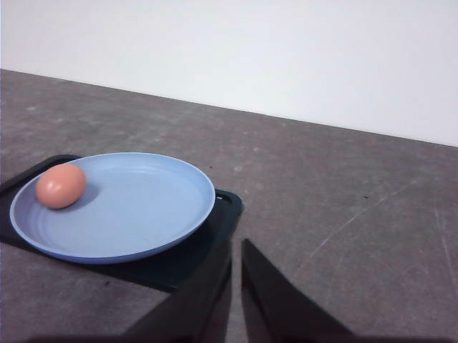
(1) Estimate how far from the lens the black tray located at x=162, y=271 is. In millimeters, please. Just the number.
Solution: 292
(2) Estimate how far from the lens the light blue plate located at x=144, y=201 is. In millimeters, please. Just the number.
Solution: 374
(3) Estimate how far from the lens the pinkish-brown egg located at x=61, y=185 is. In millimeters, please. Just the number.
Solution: 332
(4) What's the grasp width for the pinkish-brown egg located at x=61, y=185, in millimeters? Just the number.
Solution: 51
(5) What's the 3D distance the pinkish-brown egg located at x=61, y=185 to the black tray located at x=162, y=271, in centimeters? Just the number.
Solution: 14.2
